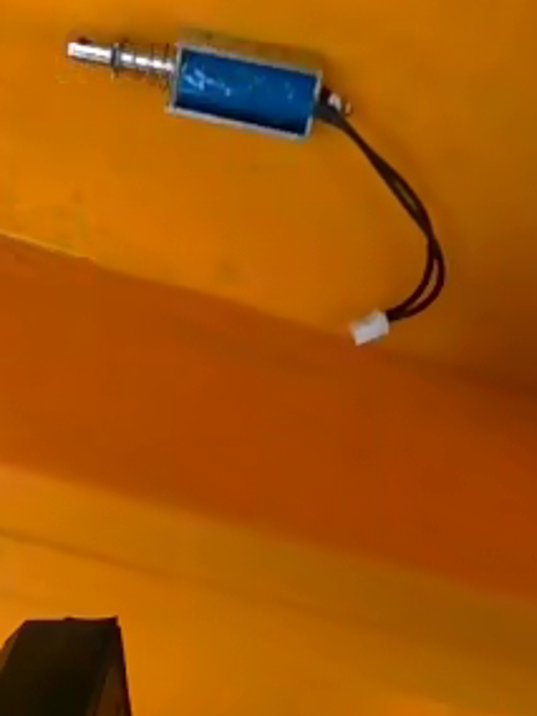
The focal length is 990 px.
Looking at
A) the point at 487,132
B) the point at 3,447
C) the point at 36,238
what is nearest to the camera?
the point at 3,447

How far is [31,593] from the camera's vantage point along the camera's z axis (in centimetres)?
20.1

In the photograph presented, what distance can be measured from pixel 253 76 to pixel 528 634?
0.398 ft

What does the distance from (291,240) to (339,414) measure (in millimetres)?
41

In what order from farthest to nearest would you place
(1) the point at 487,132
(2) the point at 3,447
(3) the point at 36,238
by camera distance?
(3) the point at 36,238
(1) the point at 487,132
(2) the point at 3,447

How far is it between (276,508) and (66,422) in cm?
4.3

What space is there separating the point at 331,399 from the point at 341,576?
0.143ft

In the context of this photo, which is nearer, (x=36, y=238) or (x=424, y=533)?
(x=424, y=533)

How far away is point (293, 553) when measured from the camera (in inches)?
7.52

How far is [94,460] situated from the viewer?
191 millimetres

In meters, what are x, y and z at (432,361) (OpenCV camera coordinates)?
(0.040, 0.001, 0.243)

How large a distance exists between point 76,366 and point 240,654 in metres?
0.129

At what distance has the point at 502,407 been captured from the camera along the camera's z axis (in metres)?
0.242

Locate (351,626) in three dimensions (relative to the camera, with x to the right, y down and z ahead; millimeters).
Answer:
(16, 50, 200)

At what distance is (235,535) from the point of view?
19.0 centimetres

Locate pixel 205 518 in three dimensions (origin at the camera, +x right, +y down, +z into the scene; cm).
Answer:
(-1.1, 2.8, 18.9)

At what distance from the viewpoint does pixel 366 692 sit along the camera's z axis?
0.310 metres

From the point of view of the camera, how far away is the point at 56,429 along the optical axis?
0.194 meters

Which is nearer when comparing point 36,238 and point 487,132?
point 487,132

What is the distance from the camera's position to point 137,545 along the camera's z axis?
0.192m

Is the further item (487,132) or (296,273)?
(296,273)

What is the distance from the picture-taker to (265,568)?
19.3cm

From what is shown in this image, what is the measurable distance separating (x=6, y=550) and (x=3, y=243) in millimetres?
72
